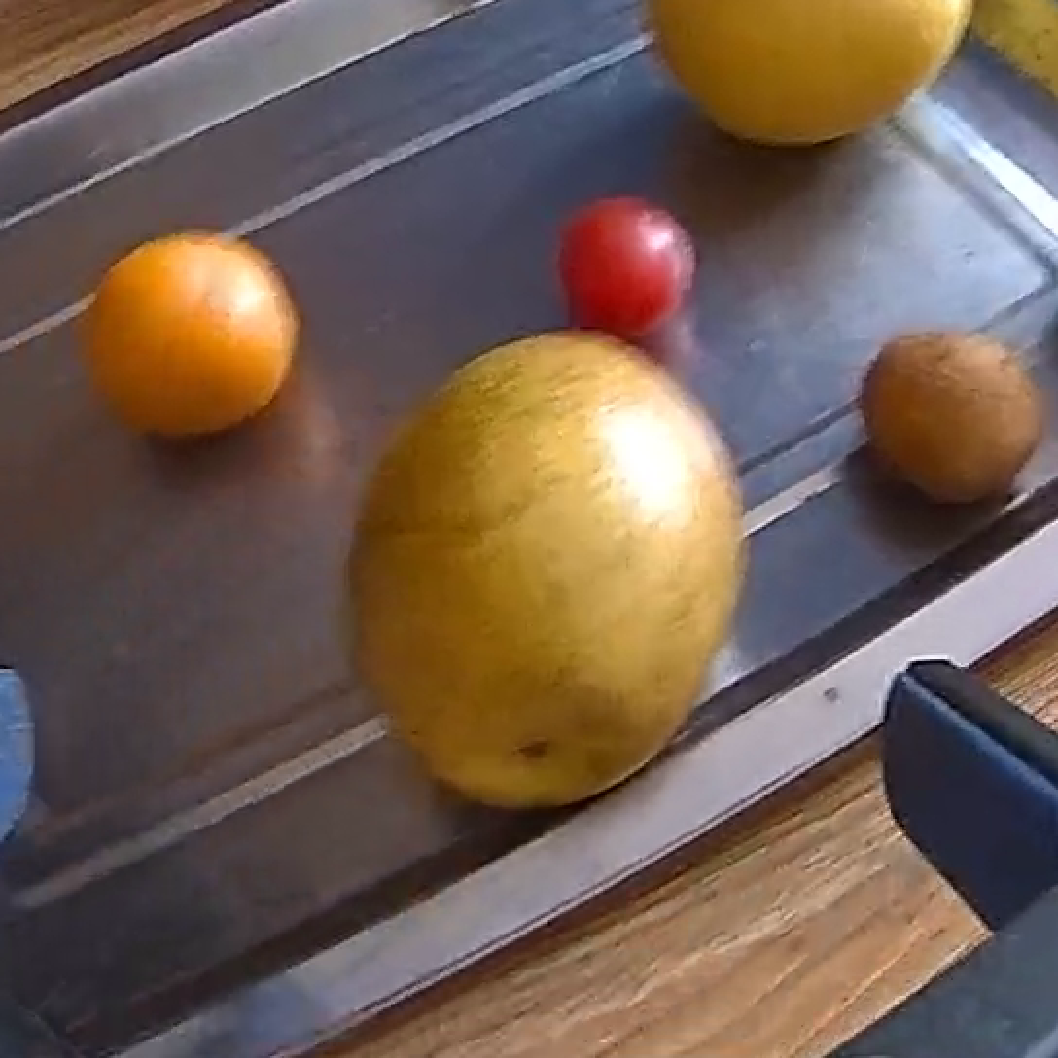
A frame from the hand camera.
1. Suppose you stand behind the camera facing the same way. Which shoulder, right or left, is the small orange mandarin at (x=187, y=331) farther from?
right
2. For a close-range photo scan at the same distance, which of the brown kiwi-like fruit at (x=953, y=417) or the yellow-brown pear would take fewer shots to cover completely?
the brown kiwi-like fruit
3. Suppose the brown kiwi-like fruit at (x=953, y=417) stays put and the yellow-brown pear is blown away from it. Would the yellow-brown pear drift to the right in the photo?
no
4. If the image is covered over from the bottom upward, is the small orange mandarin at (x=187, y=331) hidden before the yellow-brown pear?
no
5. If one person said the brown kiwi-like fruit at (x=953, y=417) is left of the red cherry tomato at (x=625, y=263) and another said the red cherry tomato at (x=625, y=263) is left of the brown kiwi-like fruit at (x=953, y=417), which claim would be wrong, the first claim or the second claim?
the first claim
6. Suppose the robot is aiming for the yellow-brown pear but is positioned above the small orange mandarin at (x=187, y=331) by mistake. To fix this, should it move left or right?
right
